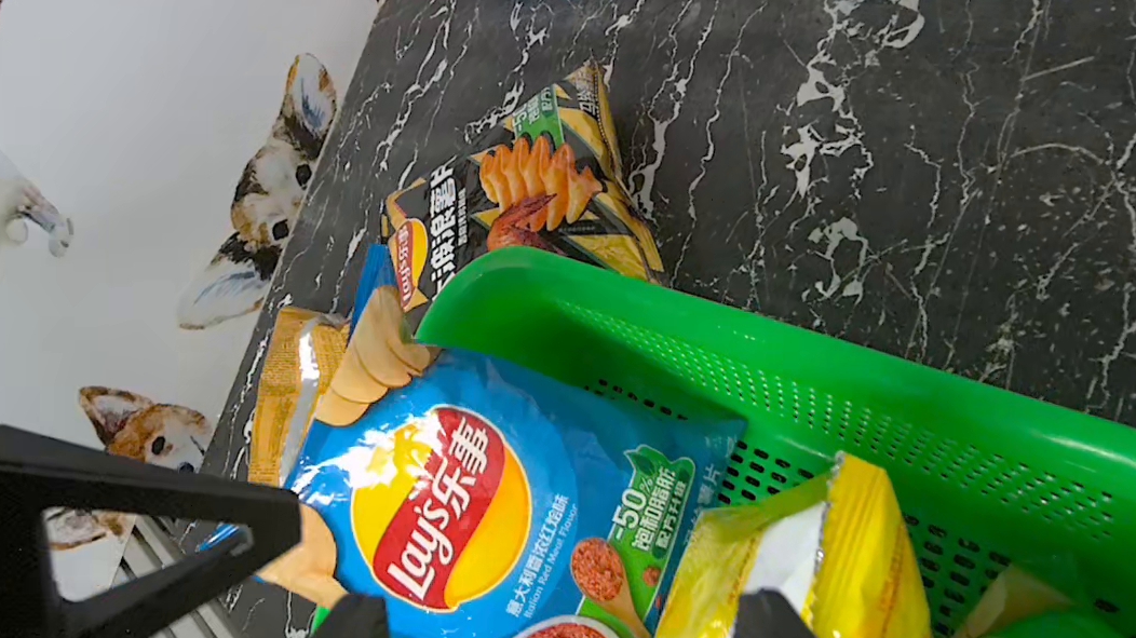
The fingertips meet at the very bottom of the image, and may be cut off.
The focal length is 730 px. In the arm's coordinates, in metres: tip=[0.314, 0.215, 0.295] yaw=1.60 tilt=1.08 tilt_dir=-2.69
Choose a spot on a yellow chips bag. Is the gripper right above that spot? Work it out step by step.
Yellow chips bag: at (820, 544)
Where the gripper would land: (961, 624)
Error right in the picture: about 0.005 m (measured in the arm's xy plane; from this camera angle, the point appears left of the landing spot)
Error up in the picture: about 0.015 m
Picture right, in the arm's axes = (cos(yaw), sin(yaw)) = (cos(1.60), sin(1.60)) = (-0.029, 1.000)
Picture up, in the arm's axes = (-sin(yaw), cos(yaw)) = (-1.000, -0.029)
Move = error right * picture right + error up * picture up = 0.005 * (-0.029, 1.000) + 0.015 * (-1.000, -0.029) = (-0.015, 0.005) m
Goal = tip + move = (0.314, 0.215) + (-0.015, 0.005) = (0.299, 0.220) m
Length of the move = sqrt((-0.015)^2 + 0.005^2) = 0.016 m
Lined up (within 0.02 m)? 0.016 < 0.02, so yes
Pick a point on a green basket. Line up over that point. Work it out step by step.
Green basket: at (1036, 482)
Where the gripper would land: (961, 624)
Error right in the picture: about 0.037 m
Error up in the picture: about 0.040 m
Picture right, in the arm's axes = (cos(yaw), sin(yaw)) = (cos(1.60), sin(1.60)) = (-0.029, 1.000)
Picture up, in the arm's axes = (-sin(yaw), cos(yaw)) = (-1.000, -0.029)
Move = error right * picture right + error up * picture up = 0.037 * (-0.029, 1.000) + 0.040 * (-1.000, -0.029) = (-0.041, 0.036) m
Goal = tip + move = (0.314, 0.215) + (-0.041, 0.036) = (0.273, 0.251) m
Length of the move = sqrt((-0.041)^2 + 0.036^2) = 0.055 m
Lined up before the move (within 0.02 m)? 0.055 >= 0.02, so no
